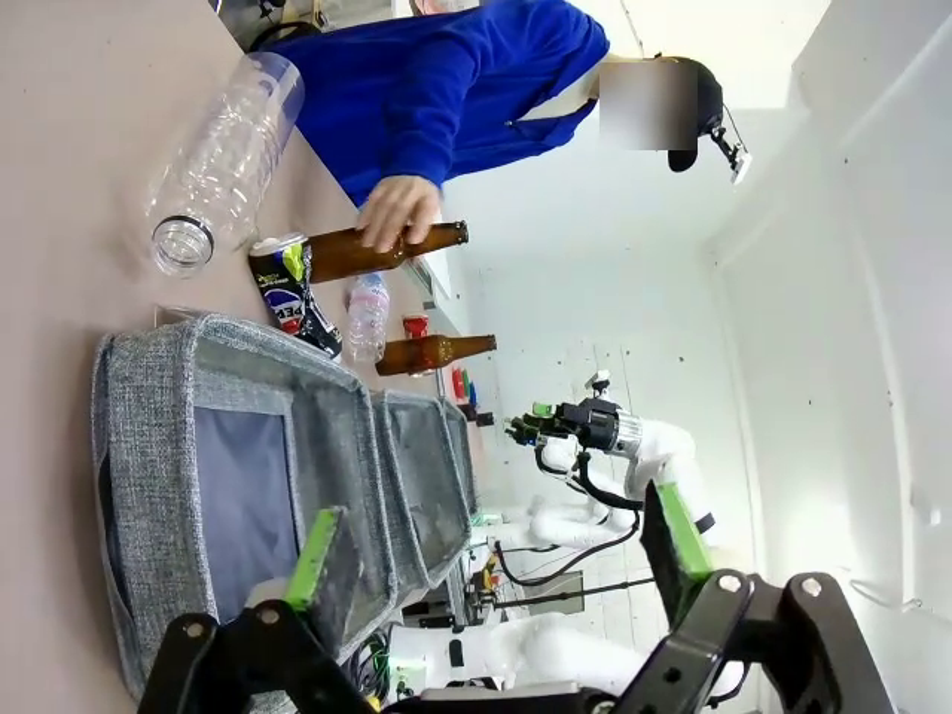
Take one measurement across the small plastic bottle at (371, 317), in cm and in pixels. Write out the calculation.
Actual span ≈ 5.3 cm
Opposite edges: (348, 317), (387, 317)
Span in pixels = 387 - 348 = 39 px
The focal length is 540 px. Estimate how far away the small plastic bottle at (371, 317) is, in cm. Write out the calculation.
Distance = focal length * actual span / span in pixels = 540 * 5.3 / 39 = 73.4 cm
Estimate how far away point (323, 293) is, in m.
0.645
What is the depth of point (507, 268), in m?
3.748
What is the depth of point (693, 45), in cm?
191.5
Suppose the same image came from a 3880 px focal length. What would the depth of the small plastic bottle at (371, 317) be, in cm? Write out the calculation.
Distance = focal length * actual span / span in pixels = 3880 * 5.3 / 39 = 527.3 cm
